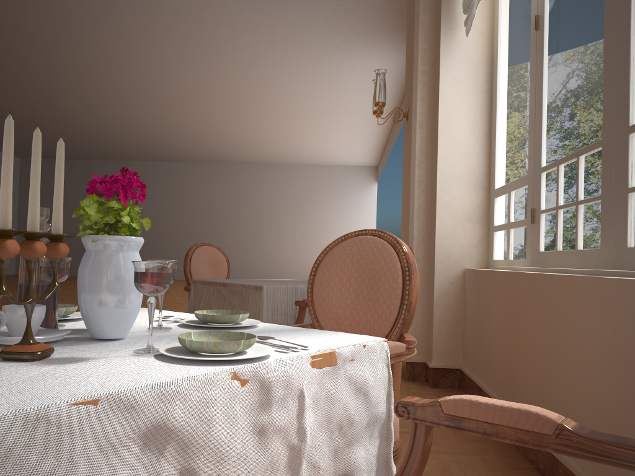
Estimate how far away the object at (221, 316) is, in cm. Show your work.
Opposite edges: (194, 315), (248, 315)
Physical size ≈ 11.7 cm
Size in pixels = 248 - 194 = 54 px
Focal length ≈ 550 px
Distance = focal length × physical size / size in pixels = 550 × 11.7 / 54 = 119.2 cm
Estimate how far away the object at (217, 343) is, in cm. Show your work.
Opposite edges: (178, 339), (256, 341)
Physical size ≈ 11.7 cm
Size in pixels = √((256 - 178)² + (341 - 339)²) = 78 px
Distance = focal length × physical size / size in pixels = 550 × 11.7 / 78 = 82.5 cm
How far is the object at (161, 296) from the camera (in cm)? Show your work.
Opposite edges: (163, 259), (163, 330)
Physical size ≈ 13.9 cm
Size in pixels = 330 - 259 = 71 px
Distance = focal length × physical size / size in pixels = 550 × 13.9 / 71 = 107.7 cm
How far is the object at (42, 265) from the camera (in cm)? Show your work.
Opposite edges: (42, 207), (45, 328)
Physical size ≈ 21.5 cm
Size in pixels = √((45 - 42)² + (328 - 207)²) = 121 px
Distance = focal length × physical size / size in pixels = 550 × 21.5 / 121 = 97.7 cm
